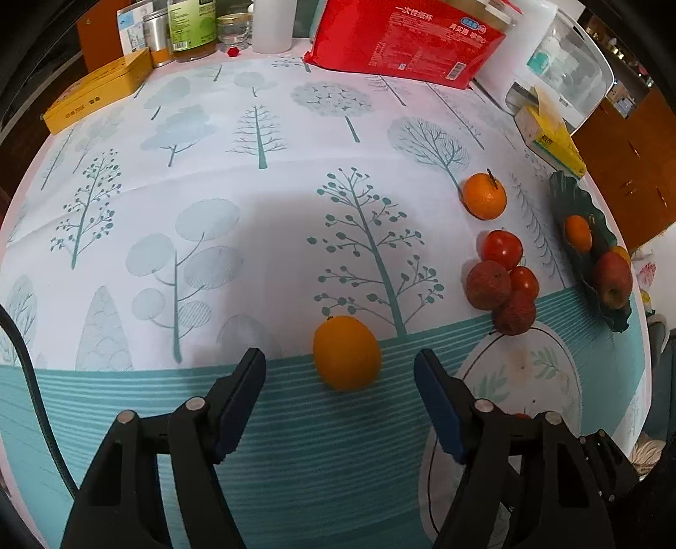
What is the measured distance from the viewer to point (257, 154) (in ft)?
0.570

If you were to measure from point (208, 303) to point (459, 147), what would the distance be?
0.276 m

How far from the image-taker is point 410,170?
19.6 cm

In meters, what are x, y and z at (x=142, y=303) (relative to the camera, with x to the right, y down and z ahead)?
(-0.115, 0.010, 0.123)

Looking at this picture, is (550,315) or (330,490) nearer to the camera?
(330,490)

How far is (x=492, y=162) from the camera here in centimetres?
23.5

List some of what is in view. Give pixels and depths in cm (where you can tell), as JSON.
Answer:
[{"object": "dark green plate", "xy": [566, 194]}, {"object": "stemmed tangerine", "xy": [484, 194], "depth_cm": 16.9}, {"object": "desk", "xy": [254, 211], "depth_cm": 15.6}, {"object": "glossy red apple", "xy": [611, 279]}]

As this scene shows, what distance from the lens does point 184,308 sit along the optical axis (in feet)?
0.419

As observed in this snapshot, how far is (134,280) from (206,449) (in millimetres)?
122

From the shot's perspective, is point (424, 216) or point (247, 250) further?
point (424, 216)

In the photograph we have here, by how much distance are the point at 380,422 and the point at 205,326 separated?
108mm

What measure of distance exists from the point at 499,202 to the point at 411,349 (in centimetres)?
13.7

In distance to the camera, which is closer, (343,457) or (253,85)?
(343,457)

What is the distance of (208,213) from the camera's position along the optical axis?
0.492ft

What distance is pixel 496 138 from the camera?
10.43 inches

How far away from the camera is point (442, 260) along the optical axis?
16.9 cm

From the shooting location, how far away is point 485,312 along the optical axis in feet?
0.533

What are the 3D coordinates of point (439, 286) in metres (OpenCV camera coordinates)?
(0.067, 0.000, 0.162)
